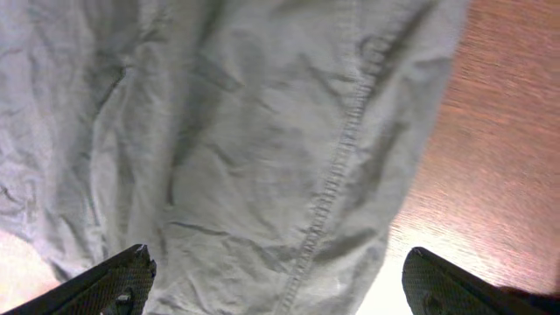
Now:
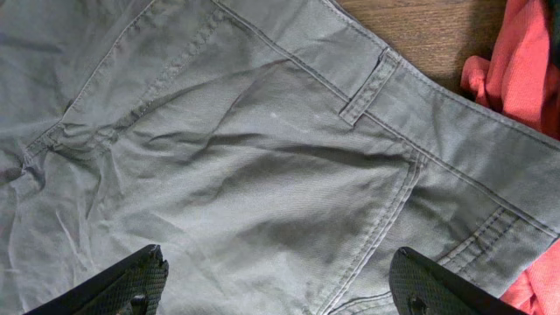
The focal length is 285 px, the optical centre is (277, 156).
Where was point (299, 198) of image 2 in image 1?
hidden
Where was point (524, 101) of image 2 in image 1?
out of view
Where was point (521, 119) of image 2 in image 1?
out of view
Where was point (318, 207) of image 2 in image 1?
hidden
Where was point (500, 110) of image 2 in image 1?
out of view
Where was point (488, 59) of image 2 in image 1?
out of view
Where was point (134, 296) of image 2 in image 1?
on the gripper
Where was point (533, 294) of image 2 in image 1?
out of view
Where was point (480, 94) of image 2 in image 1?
out of view
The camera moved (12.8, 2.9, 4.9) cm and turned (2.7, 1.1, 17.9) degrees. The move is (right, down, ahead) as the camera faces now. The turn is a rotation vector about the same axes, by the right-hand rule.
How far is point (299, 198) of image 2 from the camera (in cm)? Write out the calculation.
Match in image 1: hidden, so can't triangulate
Estimated depth ≈ 20.2 cm
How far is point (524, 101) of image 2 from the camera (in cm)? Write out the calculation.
Match in image 1: out of view, so can't triangulate
Estimated depth ≈ 14.3 cm
